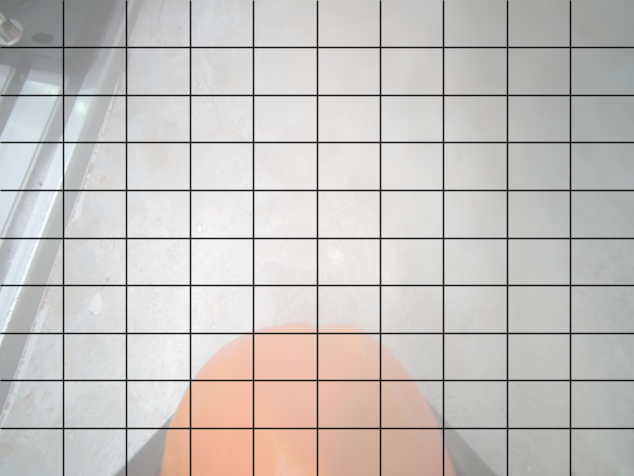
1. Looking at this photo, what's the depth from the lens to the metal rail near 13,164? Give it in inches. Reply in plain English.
About 5.2 inches from the camera.
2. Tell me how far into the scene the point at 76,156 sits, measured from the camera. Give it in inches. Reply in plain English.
It's 5.4 inches away.
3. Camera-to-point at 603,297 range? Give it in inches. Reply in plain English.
The point at 603,297 sits about 5.3 inches away.
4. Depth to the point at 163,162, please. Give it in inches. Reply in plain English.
That's 5.5 inches.
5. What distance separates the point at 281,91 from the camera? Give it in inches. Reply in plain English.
It's 6.1 inches away.
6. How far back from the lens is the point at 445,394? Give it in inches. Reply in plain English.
About 4.6 inches from the camera.
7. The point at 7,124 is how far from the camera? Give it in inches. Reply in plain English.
It's 5.4 inches away.
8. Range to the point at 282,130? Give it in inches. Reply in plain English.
Somewhere near 5.8 inches.
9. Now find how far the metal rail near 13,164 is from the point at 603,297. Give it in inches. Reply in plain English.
~11.8 inches
